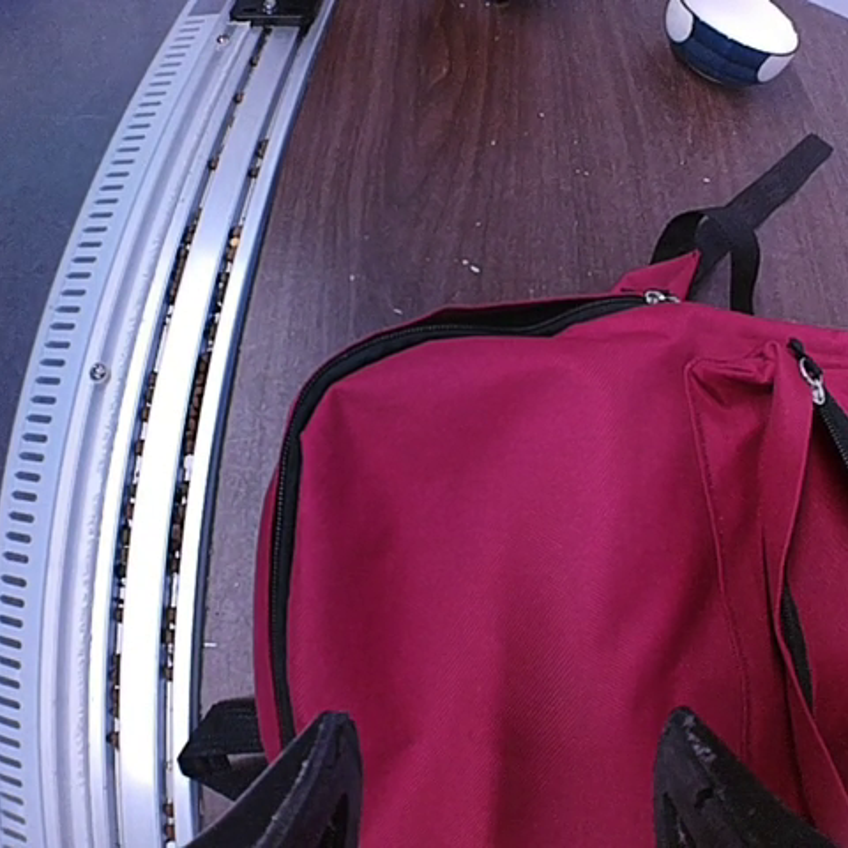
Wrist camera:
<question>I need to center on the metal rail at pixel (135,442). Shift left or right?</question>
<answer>Left</answer>
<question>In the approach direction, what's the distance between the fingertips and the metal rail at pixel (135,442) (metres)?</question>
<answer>0.185 m</answer>
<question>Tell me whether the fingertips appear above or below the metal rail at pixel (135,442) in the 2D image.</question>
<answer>Below</answer>
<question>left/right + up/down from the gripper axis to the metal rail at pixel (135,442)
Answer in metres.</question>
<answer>Left by 0.192 m, down by 0.034 m</answer>
